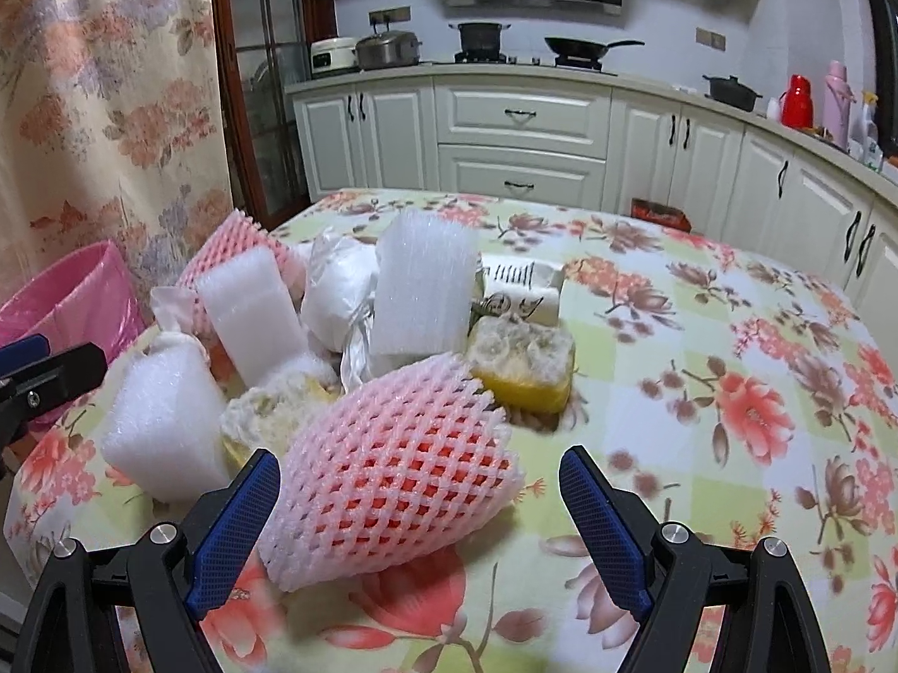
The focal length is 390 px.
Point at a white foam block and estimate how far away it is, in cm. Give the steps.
Pixel: (426, 254)
Edges: (378, 281), (473, 287)
Apparent size = √((473 - 378)² + (287 - 281)²) = 95 px
Real size ≈ 5.6 cm
Depth = focal length · real size / apparent size = 390 · 5.6 / 95 = 23.0 cm
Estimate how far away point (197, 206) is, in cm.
59.5
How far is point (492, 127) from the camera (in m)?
1.43
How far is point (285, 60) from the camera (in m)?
1.67
